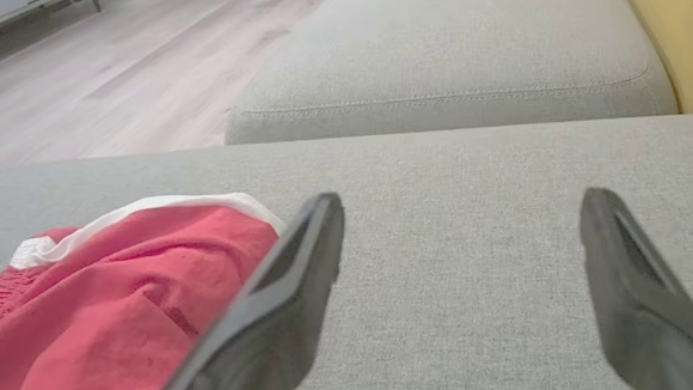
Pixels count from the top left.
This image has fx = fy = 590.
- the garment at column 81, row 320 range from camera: 31 cm
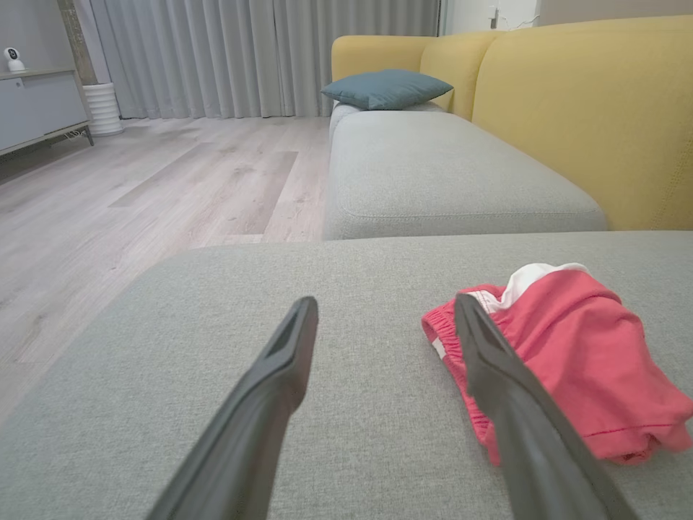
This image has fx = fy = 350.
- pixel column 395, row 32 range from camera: 324 cm
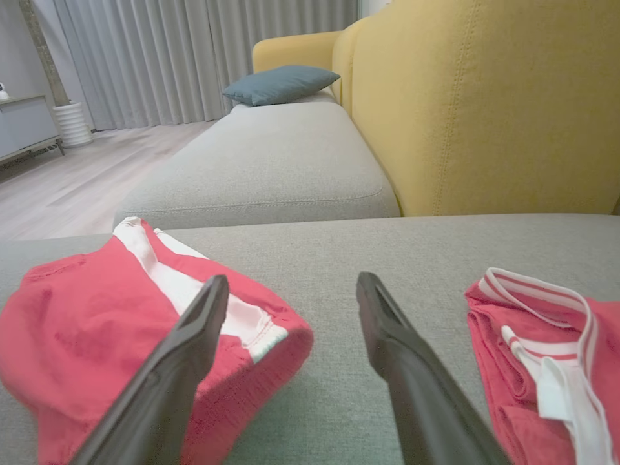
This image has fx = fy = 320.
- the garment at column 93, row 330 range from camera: 17 cm
